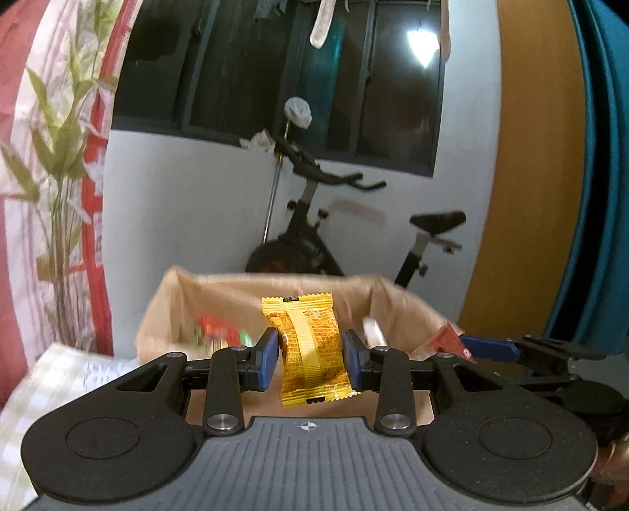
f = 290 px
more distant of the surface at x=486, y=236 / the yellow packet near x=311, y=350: surface at x=486, y=236
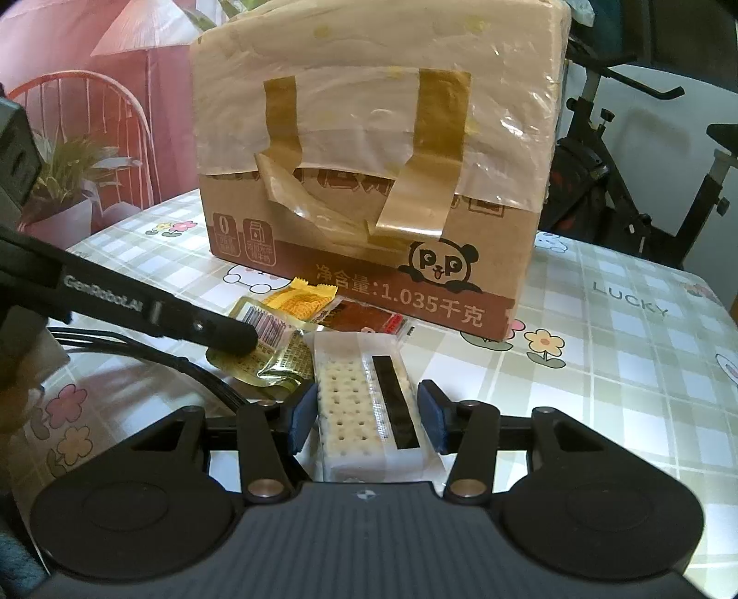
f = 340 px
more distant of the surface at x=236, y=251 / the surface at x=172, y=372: surface at x=236, y=251
